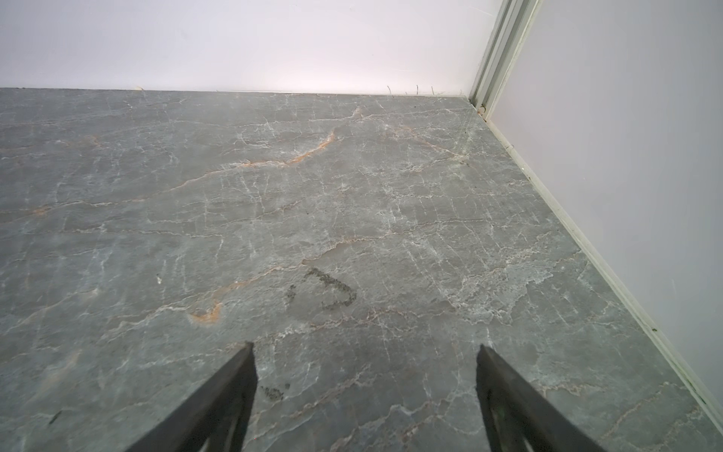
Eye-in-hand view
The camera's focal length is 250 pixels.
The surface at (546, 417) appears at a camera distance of 61 mm.
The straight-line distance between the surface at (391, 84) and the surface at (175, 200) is 345 mm.
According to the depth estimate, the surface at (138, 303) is 170 mm from the camera.
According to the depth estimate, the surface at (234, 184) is 246 mm from the camera.
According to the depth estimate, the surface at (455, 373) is 159 mm from the camera.
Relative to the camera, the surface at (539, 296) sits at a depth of 197 mm.
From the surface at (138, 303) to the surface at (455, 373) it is 213 mm.
